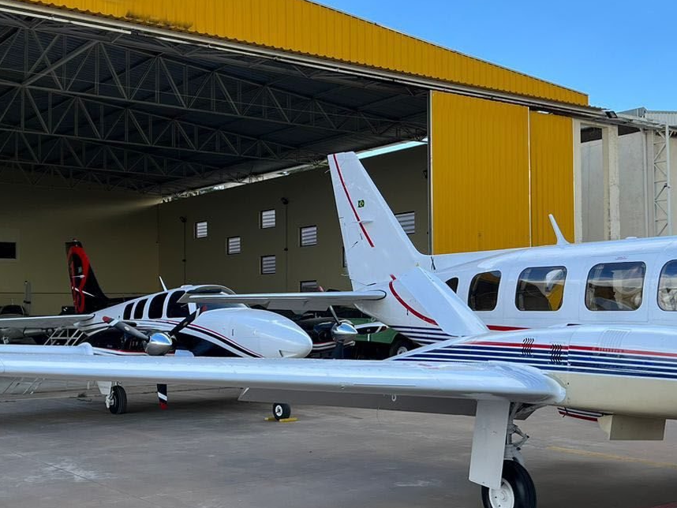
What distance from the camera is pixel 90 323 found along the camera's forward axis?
53.1 feet

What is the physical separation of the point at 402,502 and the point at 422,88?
12626mm

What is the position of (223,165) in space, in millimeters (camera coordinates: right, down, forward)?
(-4740, -3688, 33080)

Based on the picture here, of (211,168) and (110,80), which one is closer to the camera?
(110,80)

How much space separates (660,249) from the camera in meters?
6.84

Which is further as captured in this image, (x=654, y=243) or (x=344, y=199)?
(x=344, y=199)

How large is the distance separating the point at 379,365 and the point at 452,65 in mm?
13338

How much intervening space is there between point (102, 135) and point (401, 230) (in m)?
20.0

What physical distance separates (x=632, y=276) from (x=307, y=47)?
11100mm

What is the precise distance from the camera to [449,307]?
8.23 metres

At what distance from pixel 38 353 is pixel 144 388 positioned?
681 centimetres

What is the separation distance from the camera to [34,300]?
123 ft

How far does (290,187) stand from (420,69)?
1518 cm

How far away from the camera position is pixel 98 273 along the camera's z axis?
39333 millimetres

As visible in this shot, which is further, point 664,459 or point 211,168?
point 211,168

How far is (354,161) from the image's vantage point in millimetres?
12291

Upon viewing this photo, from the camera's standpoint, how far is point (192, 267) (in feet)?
128

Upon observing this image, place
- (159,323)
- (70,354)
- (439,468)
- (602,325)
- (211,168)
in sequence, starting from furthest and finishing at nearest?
1. (211,168)
2. (159,323)
3. (70,354)
4. (439,468)
5. (602,325)

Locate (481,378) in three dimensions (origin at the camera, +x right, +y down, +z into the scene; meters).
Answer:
(1.04, 0.90, 5.67)

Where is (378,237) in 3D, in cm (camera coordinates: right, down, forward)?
(58, -24, 1145)

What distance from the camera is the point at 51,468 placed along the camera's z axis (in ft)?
29.5

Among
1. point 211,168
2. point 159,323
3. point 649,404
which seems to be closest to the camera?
point 649,404

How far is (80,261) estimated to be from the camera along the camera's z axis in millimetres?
20593
